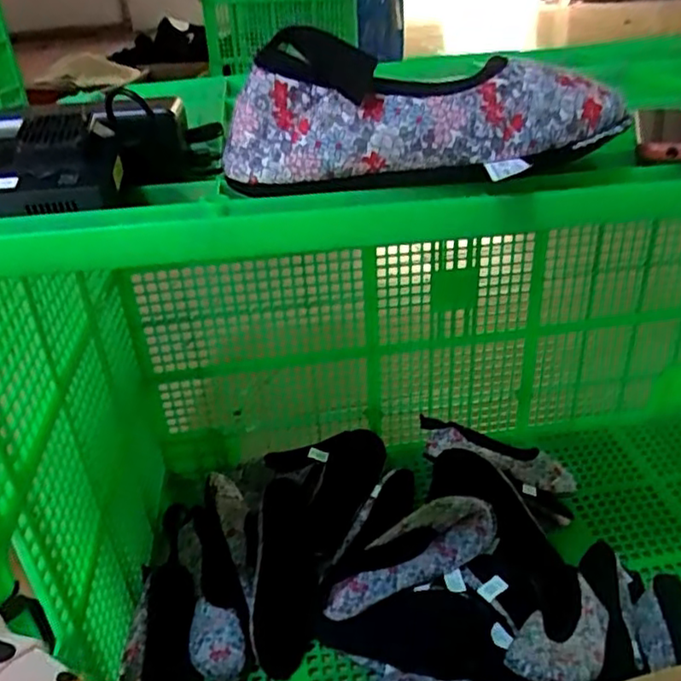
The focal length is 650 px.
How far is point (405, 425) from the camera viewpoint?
42.41 inches

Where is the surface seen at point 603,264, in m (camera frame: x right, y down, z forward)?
(0.409, -0.117, 1.016)

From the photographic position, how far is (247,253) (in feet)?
1.115

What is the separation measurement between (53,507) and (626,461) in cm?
92.9

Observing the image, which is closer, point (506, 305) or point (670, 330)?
point (506, 305)

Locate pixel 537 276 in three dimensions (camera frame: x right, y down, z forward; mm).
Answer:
(297, -96, 989)

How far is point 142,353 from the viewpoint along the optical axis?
940 millimetres

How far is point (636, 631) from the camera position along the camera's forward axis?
0.794 m

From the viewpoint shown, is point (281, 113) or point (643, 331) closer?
point (281, 113)

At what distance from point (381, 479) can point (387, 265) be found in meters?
0.310

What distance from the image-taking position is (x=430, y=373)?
1.043 meters

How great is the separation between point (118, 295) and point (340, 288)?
0.307 m

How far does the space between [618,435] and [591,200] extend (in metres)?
0.905

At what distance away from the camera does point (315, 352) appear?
39.64 inches

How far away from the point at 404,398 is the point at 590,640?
0.450 m

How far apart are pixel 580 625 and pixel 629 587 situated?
0.582 feet

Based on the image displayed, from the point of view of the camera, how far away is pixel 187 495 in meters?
1.057

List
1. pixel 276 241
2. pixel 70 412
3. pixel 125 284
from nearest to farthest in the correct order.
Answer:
pixel 276 241
pixel 70 412
pixel 125 284

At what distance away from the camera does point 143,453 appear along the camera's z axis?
955mm

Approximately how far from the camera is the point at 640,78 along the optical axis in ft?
2.715

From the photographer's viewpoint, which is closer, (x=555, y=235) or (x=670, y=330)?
(x=555, y=235)

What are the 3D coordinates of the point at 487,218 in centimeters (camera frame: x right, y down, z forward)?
(8.0, -6.7, 35.7)

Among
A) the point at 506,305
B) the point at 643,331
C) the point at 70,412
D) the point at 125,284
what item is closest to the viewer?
the point at 70,412
